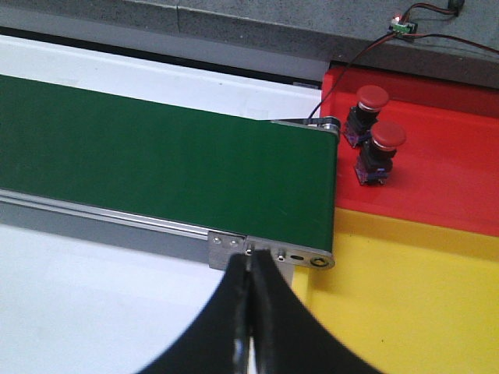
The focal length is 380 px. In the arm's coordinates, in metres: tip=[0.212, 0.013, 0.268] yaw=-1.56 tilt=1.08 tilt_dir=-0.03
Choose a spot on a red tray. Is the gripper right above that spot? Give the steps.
Red tray: pixel (442, 183)
Going straight down, the gripper lands: below the image
Error right in the image: about 0.254 m
Error up in the image: about 0.257 m
Image right, in the arm's axes = (cos(yaw), sin(yaw)) = (cos(-1.56), sin(-1.56)) = (0.011, -1.000)
Image up, in the arm's axes = (-sin(yaw), cos(yaw)) = (1.000, 0.011)
Move = error right * image right + error up * image up = 0.254 * (0.011, -1.000) + 0.257 * (1.000, 0.011) = (0.260, -0.251) m
Target = tip + move = (0.212, 0.013) + (0.260, -0.251) = (0.472, -0.238) m
Length of the move = sqrt(0.260^2 + (-0.251)^2) = 0.361 m
Lined up (within 0.02 m)? 0.361 >= 0.02, so no
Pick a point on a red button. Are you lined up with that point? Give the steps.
Red button: pixel (373, 97)
Going straight down, the gripper lands: below the image
Error right in the image: about 0.157 m
Error up in the image: about 0.320 m
Image right, in the arm's axes = (cos(yaw), sin(yaw)) = (cos(-1.56), sin(-1.56)) = (0.011, -1.000)
Image up, in the arm's axes = (-sin(yaw), cos(yaw)) = (1.000, 0.011)
Move = error right * image right + error up * image up = 0.157 * (0.011, -1.000) + 0.320 * (1.000, 0.011) = (0.322, -0.153) m
Target = tip + move = (0.212, 0.013) + (0.322, -0.153) = (0.534, -0.140) m
Length of the move = sqrt(0.322^2 + (-0.153)^2) = 0.357 m
Lined up (within 0.02 m)? 0.357 >= 0.02, so no
